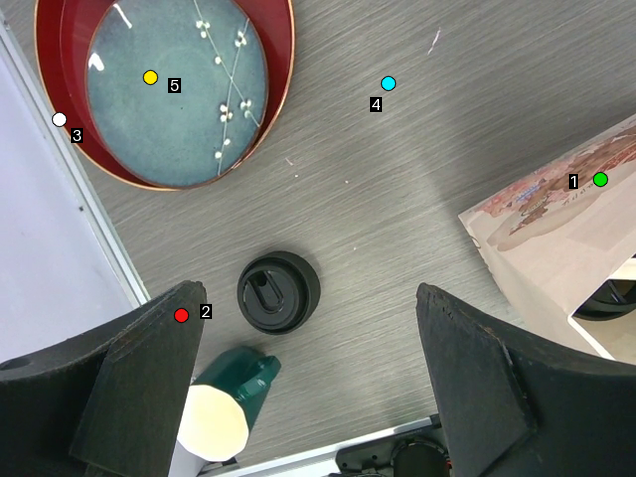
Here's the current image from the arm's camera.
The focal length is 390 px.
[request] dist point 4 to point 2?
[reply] approximately 0.344 metres
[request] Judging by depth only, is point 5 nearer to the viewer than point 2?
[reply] no
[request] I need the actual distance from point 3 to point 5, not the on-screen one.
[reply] approximately 0.122 metres
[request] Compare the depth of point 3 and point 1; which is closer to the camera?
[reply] point 1
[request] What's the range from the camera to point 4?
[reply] approximately 0.391 metres
